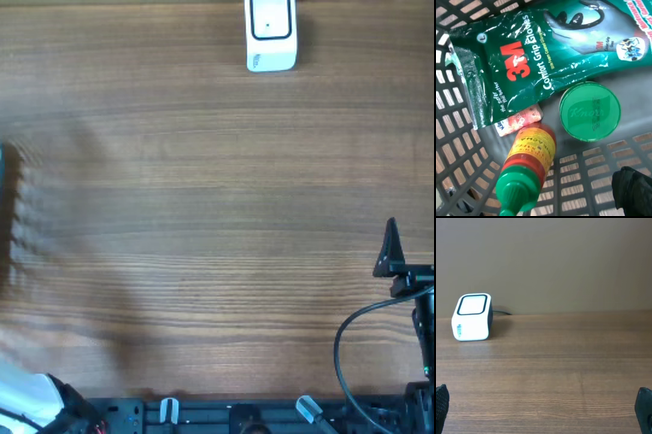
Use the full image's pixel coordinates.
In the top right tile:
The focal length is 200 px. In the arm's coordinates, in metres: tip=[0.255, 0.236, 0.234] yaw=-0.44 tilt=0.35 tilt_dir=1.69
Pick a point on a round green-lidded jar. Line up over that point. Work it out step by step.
Round green-lidded jar: pixel (589, 112)
Spot straight below the gripper: (552, 108)
Offset right in the picture ~ 0.047 m
Offset up in the picture ~ 0.011 m (measured in the arm's xy plane; from this camera angle, the point appears below the landing spot)
Picture right, in the arm's axes = (cos(yaw), sin(yaw)) = (cos(-0.44), sin(-0.44)) = (0.905, -0.426)
Picture up, in the arm's axes = (-sin(yaw), cos(yaw)) = (0.426, 0.905)
Move = offset right * picture right + offset up * picture up = 0.047 * (0.905, -0.426) + 0.011 * (0.426, 0.905) = (0.047, -0.010) m
Goal = tip + move = (0.255, 0.236) + (0.047, -0.010) = (0.302, 0.226) m
Length of the move = sqrt(0.047**2 + (-0.010)**2) = 0.048 m
Already lined up (within 0.02 m)? 0.048 >= 0.02, so no
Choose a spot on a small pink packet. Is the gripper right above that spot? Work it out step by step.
Small pink packet: pixel (516, 122)
Spot straight below the gripper: (552, 108)
Offset right in the picture ~ -0.051 m
Offset up in the picture ~ -0.019 m
Picture right, in the arm's axes = (cos(yaw), sin(yaw)) = (cos(-0.44), sin(-0.44)) = (0.905, -0.426)
Picture up, in the arm's axes = (-sin(yaw), cos(yaw)) = (0.426, 0.905)
Move = offset right * picture right + offset up * picture up = -0.051 * (0.905, -0.426) + (-0.019) * (0.426, 0.905) = (-0.054, 0.005) m
Goal = tip + move = (0.255, 0.236) + (-0.054, 0.005) = (0.201, 0.241) m
Length of the move = sqrt((-0.054)**2 + 0.005**2) = 0.054 m
Lined up (within 0.02 m)? 0.054 >= 0.02, so no
